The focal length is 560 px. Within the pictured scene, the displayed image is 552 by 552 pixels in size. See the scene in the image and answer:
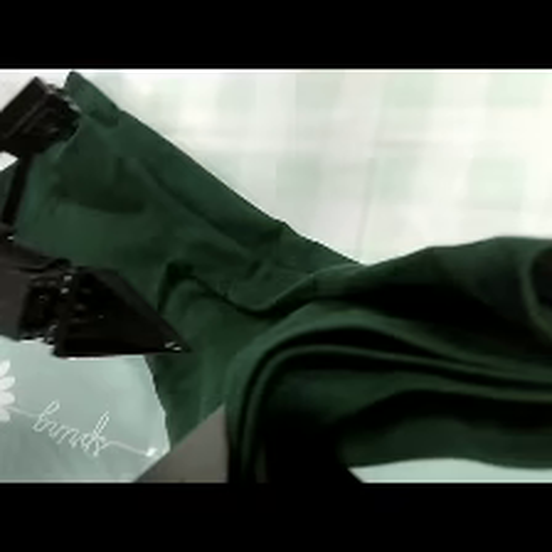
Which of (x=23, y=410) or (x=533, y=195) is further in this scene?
(x=23, y=410)

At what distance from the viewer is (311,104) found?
1.559ft

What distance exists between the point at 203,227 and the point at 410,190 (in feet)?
0.589

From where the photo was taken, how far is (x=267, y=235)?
47.9 cm

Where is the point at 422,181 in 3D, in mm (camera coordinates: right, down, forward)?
(138, -95, 425)

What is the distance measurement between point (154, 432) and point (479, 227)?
1.054 ft

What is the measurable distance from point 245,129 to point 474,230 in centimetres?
21.5

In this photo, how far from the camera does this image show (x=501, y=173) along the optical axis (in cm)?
40.1

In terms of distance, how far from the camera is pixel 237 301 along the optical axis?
1.507 ft

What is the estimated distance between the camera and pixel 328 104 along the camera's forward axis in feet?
1.536

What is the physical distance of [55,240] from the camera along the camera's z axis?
0.568 metres

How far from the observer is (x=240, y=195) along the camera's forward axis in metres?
0.497

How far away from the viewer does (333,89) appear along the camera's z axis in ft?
1.534

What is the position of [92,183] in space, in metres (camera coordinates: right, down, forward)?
(-0.145, -0.122, 0.556)

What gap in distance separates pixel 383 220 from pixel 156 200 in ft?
0.696

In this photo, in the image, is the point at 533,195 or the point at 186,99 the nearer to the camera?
the point at 533,195

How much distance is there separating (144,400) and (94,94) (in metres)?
0.313

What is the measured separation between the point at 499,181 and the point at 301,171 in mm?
152

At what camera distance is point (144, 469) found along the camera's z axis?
1.689 feet

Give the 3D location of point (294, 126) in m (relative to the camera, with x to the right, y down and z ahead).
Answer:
(0.047, -0.153, 0.480)
